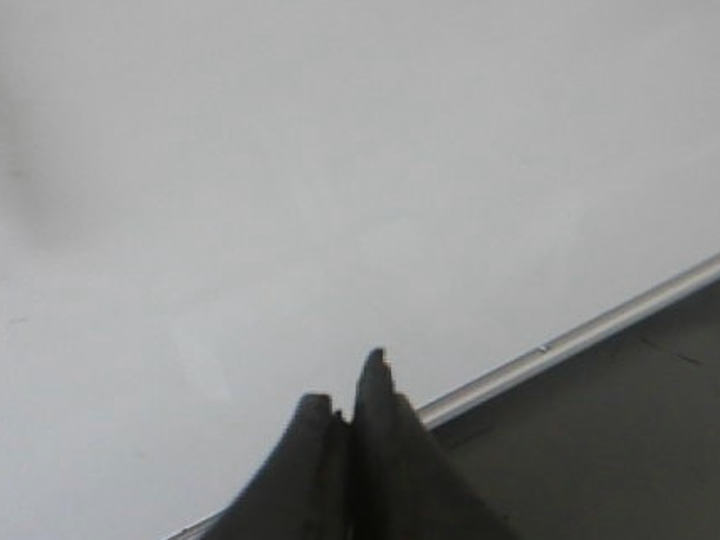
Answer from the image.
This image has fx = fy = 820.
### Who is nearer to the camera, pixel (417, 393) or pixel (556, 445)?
pixel (417, 393)

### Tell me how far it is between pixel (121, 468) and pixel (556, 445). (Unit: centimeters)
90.4

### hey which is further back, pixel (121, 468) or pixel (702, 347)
pixel (702, 347)

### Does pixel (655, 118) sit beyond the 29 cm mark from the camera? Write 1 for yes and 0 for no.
1

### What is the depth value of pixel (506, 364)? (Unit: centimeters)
51.1

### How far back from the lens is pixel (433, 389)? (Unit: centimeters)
49.6

